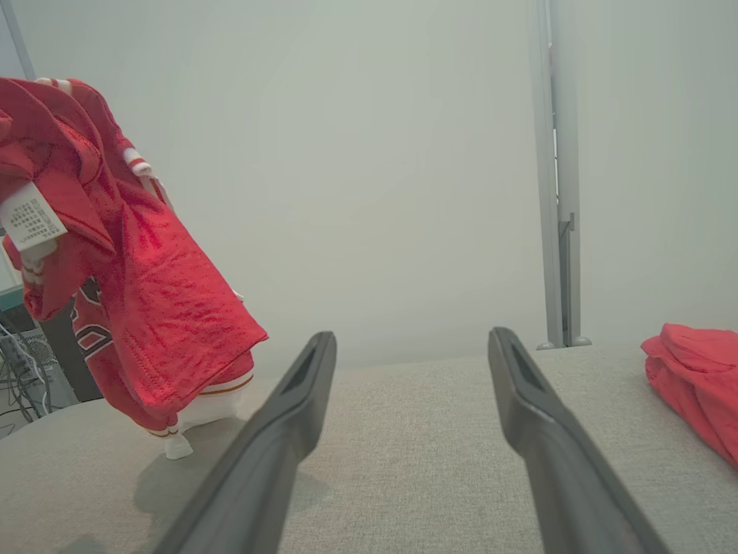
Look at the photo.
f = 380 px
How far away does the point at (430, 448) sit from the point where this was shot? Maybe 32.8cm.
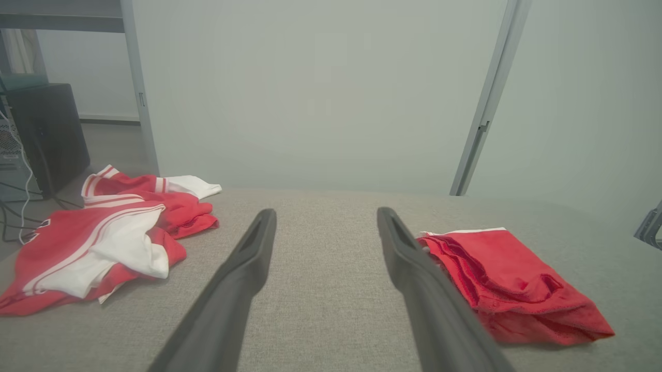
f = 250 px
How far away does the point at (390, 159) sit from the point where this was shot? Maybe 82.4cm.
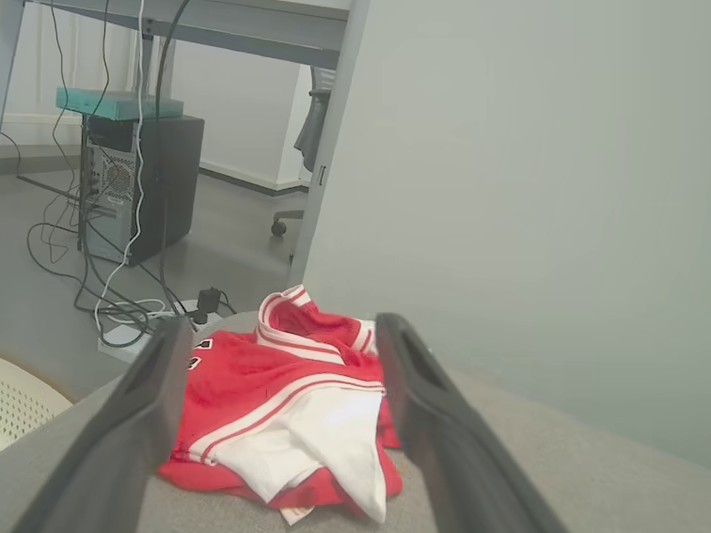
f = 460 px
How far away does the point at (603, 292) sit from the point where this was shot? Maybe 73.6cm.
